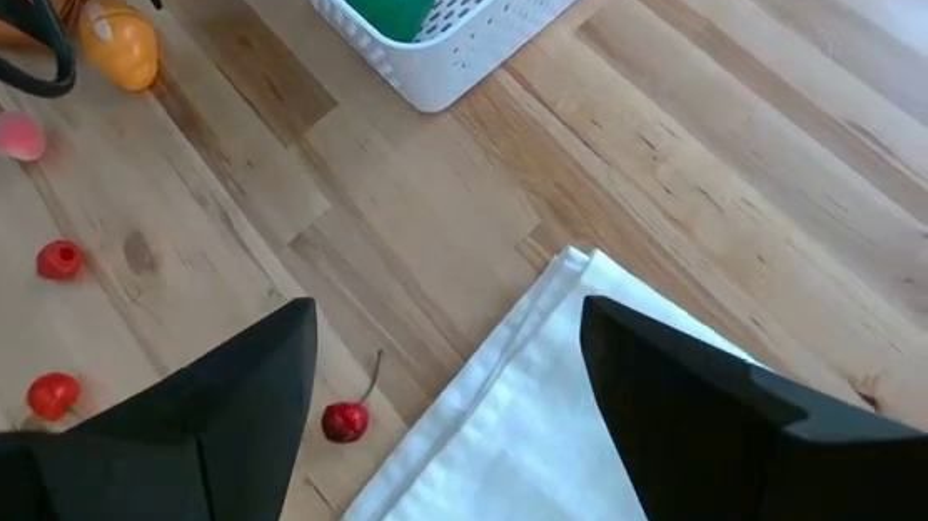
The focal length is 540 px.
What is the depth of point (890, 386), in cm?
25.6
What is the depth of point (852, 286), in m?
0.270
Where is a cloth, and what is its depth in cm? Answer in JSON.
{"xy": [503, 460], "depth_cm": 25.7}
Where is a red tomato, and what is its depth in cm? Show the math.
Pixel: (54, 391)
Edges: (37, 378), (69, 410)
Apparent span = √((69 - 37)² + (410 - 378)²) = 45 px
Physical span ≈ 2.5 cm
Depth = focal length · physical span / apparent span = 540 · 2.5 / 45 = 30.0 cm
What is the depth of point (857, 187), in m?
0.282
